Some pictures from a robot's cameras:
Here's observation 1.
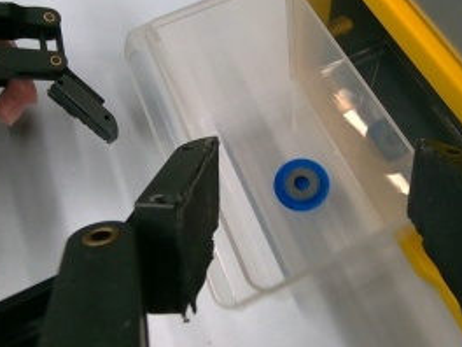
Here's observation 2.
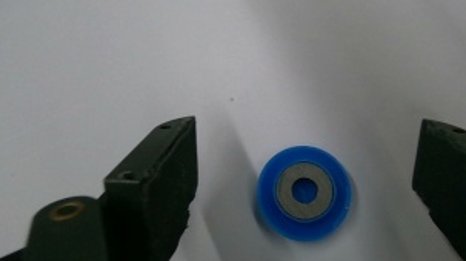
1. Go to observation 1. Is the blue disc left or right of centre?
right
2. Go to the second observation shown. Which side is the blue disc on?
right
